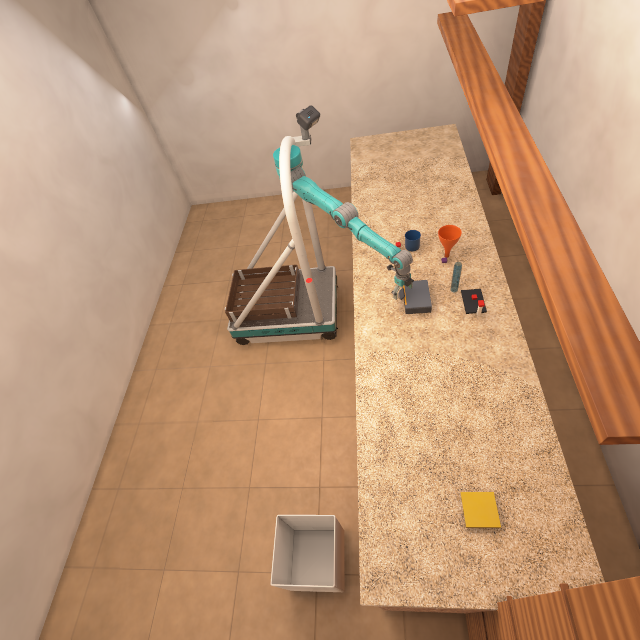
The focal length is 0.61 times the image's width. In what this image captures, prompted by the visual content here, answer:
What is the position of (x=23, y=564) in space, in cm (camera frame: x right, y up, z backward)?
(-159.6, -131.6, -216.1)

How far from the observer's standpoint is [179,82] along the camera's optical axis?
343.8cm

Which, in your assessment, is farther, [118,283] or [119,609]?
[118,283]

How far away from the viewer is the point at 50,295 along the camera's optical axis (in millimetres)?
2462

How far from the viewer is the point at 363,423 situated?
1.76 meters

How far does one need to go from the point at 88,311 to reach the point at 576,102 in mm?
3350

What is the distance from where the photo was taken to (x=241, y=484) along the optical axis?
2.55 meters

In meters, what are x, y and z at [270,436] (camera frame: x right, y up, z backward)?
(-0.334, -0.785, -2.706)

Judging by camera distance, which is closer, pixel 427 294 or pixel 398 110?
pixel 427 294

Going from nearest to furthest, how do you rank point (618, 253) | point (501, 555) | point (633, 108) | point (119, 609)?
point (501, 555) → point (633, 108) → point (618, 253) → point (119, 609)

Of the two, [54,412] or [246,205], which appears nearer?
[54,412]

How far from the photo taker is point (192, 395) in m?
3.00

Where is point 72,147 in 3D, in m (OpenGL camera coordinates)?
(-1.684, 1.173, -2.731)

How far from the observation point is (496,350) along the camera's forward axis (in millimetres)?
1866

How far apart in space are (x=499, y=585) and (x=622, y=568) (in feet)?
3.81

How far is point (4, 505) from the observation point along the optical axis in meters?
2.08

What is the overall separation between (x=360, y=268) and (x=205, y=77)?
7.842 feet

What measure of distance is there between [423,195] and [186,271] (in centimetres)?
232.4

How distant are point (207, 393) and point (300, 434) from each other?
80.0cm

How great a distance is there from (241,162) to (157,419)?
101.83 inches

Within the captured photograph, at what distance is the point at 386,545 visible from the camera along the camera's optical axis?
1.47 metres

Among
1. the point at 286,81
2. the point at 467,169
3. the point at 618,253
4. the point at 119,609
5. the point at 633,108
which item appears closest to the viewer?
the point at 633,108

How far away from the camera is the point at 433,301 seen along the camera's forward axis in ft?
6.86
